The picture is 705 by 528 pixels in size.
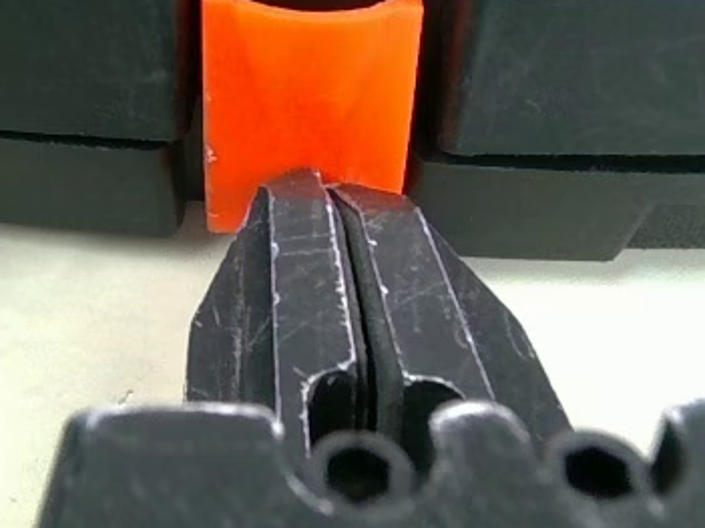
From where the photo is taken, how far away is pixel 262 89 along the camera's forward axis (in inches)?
3.90

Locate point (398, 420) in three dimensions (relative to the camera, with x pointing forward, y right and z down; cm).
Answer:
(6.4, 0.3, 1.2)

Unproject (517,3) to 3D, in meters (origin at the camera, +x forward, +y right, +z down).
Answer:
(0.092, 0.019, -0.030)

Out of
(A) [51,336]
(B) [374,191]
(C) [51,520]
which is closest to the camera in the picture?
(C) [51,520]

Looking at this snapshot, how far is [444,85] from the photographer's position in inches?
4.03

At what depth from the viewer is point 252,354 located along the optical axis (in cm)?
6.6

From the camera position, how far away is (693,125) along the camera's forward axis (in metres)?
0.108

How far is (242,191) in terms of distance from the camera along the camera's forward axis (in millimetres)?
109

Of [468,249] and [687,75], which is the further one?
[468,249]

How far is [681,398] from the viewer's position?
0.418ft

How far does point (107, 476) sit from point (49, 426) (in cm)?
7.4

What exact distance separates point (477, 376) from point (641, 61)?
2.18 inches

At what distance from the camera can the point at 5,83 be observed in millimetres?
100

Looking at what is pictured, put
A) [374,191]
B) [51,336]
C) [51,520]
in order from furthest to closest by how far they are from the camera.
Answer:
[51,336], [374,191], [51,520]

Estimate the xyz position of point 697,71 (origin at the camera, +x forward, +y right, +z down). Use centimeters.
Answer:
(10.1, 4.3, -2.4)

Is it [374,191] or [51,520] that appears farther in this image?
[374,191]

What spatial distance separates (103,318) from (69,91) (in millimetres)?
41

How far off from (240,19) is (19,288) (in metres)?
0.064

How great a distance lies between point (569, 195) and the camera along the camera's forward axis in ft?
0.388

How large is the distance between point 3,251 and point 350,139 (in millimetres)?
69

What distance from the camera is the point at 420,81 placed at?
0.352 ft

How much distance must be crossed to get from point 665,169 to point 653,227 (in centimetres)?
2.0

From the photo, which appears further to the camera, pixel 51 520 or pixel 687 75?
pixel 687 75
